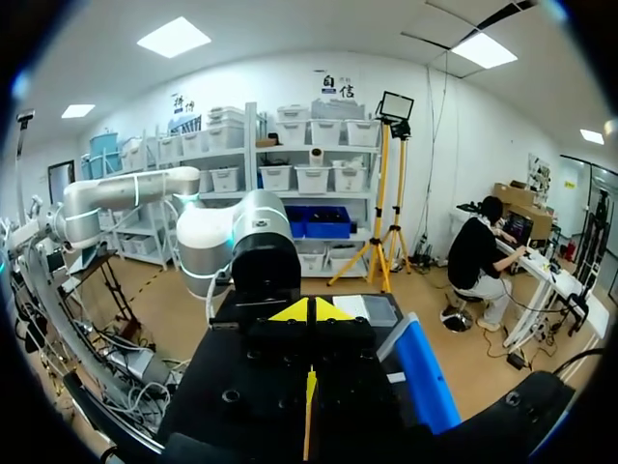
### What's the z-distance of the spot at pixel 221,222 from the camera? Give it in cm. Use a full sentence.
The z-distance from the camera to the spot at pixel 221,222 is 32.6 cm.

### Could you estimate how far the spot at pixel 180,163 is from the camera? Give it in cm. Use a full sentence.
The range from the camera to the spot at pixel 180,163 is 216.2 cm.

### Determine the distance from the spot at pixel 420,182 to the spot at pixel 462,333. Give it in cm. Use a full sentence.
The real-world distance between the spot at pixel 420,182 and the spot at pixel 462,333 is approximately 176.9 cm.

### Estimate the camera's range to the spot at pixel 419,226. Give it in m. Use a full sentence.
The spot at pixel 419,226 has a depth from the camera of 2.390 m.

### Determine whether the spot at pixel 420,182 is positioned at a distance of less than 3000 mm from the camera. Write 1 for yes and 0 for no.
1

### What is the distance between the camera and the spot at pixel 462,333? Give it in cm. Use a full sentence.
Seen from the camera, the spot at pixel 462,333 lies at a depth of 123.8 cm.

